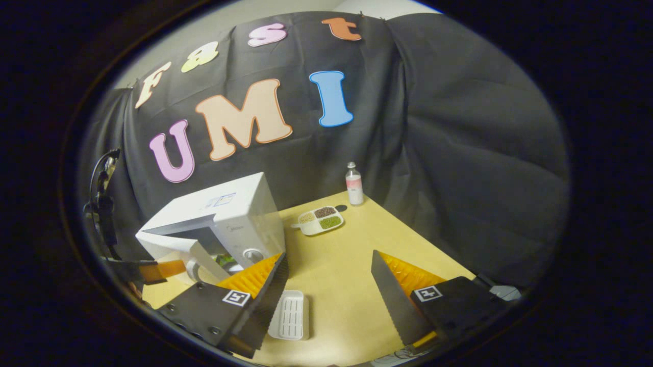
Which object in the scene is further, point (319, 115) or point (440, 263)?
point (319, 115)

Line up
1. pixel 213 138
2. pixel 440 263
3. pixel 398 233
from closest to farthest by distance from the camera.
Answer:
pixel 440 263
pixel 398 233
pixel 213 138

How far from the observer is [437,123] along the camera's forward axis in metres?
0.55

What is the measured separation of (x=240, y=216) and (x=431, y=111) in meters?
0.84

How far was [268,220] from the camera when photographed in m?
0.38

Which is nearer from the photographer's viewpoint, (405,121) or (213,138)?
(213,138)

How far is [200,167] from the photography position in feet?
1.78

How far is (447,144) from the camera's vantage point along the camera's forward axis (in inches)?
21.40

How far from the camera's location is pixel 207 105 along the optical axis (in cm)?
45.0

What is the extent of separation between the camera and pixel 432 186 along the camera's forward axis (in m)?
0.69

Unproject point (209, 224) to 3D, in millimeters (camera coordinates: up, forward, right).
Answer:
(-82, 255, -232)

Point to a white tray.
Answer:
(291,315)

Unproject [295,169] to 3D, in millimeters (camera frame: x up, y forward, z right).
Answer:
(88, 674, -132)

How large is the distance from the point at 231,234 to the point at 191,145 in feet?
1.81

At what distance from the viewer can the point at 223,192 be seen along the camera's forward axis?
384mm

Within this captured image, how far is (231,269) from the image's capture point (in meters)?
0.34

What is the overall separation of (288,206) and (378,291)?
0.56 meters

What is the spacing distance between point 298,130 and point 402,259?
24.45 inches
